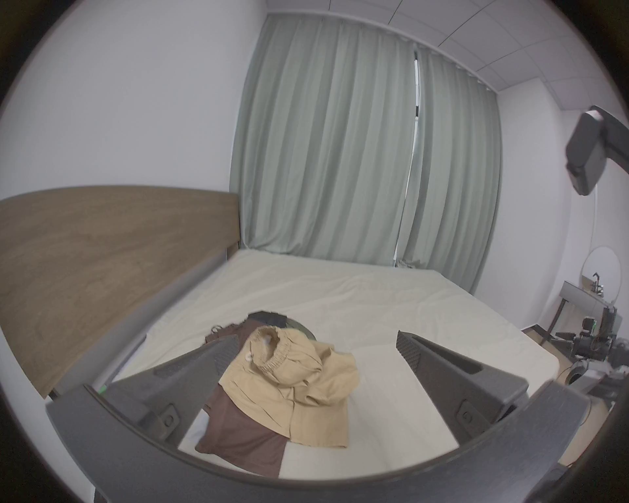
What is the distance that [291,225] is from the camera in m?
1.43

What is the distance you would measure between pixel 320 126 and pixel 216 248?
3.916 feet

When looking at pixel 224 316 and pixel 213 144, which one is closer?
pixel 224 316

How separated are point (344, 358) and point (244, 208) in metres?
1.28

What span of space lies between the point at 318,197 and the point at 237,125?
2.946 feet

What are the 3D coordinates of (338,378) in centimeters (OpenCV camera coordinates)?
(6.4, 33.4, 38.1)

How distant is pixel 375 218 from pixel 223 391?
1.47m

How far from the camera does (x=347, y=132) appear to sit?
1173mm

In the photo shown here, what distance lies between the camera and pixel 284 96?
1.06 metres

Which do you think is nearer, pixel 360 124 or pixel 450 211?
pixel 360 124

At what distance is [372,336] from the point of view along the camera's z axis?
614 mm

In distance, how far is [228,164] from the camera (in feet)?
3.79

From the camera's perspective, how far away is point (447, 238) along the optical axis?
4.952ft

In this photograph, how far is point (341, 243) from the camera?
1.48 m

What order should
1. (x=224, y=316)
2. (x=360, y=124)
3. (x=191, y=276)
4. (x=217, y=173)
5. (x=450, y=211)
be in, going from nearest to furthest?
(x=224, y=316)
(x=191, y=276)
(x=217, y=173)
(x=360, y=124)
(x=450, y=211)

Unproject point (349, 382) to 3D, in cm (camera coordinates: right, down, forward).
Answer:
(9.2, 34.4, 37.3)

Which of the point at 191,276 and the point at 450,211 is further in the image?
the point at 450,211

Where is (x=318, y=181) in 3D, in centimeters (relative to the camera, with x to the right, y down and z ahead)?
(3.2, -56.5, 130.7)

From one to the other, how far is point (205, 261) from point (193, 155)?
1.914ft

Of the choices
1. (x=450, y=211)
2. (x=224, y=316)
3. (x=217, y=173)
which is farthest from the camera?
(x=450, y=211)

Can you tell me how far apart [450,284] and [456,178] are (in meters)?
1.07

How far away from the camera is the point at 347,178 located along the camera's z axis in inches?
52.23

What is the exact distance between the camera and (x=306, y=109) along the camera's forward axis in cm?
112.5
